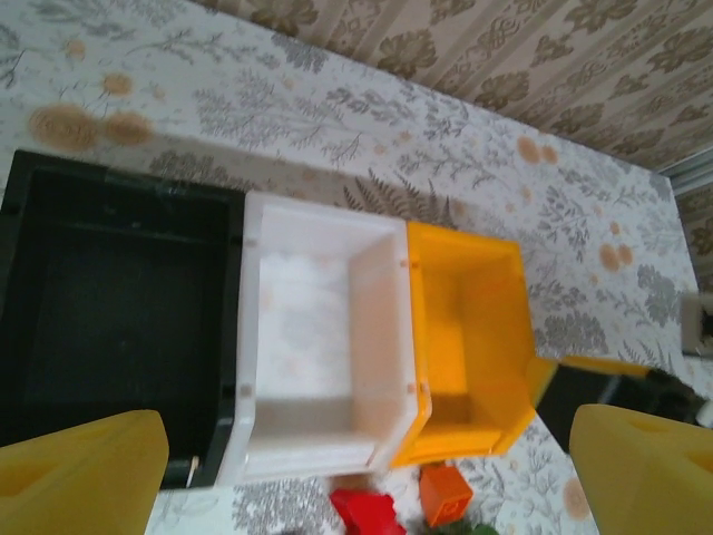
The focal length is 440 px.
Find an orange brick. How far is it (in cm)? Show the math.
Location: (447, 495)
Endpoints: (420, 498), (468, 486)
Size in the image = sqrt((468 - 420)^2 + (498 - 486)^2) = 49 px
True size: about 4.1 cm
Distance = focal length * true size / size in the image = 440 * 4.1 / 49 = 36.8 cm
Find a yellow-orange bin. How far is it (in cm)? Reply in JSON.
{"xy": [474, 342], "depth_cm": 41.0}
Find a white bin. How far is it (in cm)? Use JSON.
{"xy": [325, 294], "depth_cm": 36.7}
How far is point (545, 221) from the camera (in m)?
0.54
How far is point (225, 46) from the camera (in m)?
0.39
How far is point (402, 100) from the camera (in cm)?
47.8
